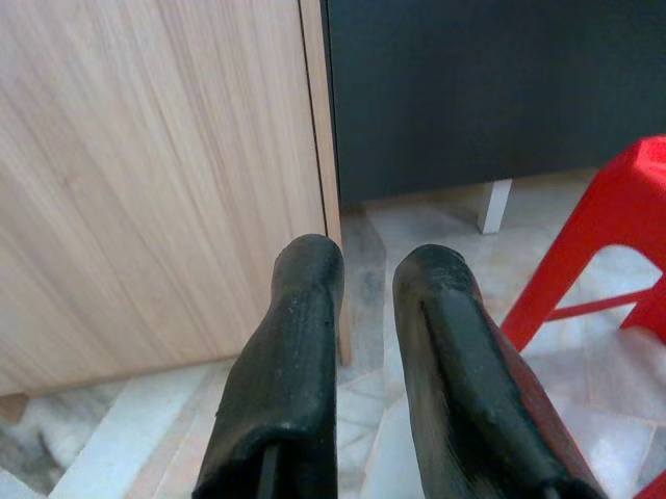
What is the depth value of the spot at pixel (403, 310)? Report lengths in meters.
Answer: 0.091 m.
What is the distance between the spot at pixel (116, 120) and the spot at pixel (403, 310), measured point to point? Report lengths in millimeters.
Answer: 389 mm.
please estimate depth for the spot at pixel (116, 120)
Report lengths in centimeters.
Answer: 38.6 cm.
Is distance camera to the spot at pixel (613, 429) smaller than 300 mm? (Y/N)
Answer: N.
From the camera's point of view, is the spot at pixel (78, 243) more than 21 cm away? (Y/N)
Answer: Y.
